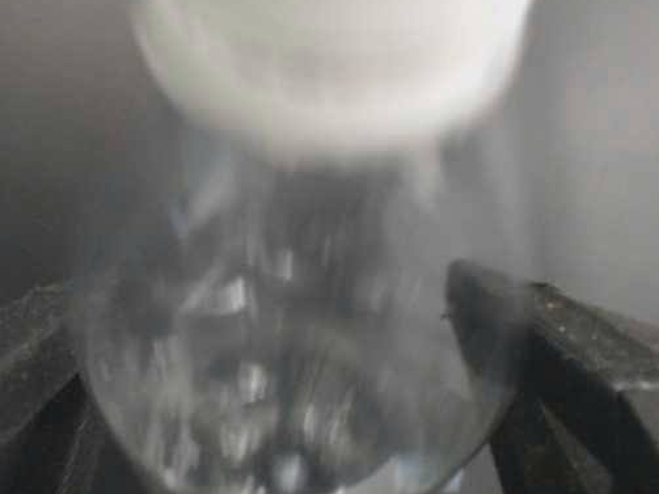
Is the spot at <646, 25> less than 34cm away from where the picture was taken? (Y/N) Y.
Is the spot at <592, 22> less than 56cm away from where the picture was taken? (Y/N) Y.
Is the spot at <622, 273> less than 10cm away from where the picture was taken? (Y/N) N.
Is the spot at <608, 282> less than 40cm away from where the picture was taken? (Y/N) Y.
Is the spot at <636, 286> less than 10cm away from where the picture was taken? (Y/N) N.
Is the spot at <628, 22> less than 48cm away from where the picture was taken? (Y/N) Y.
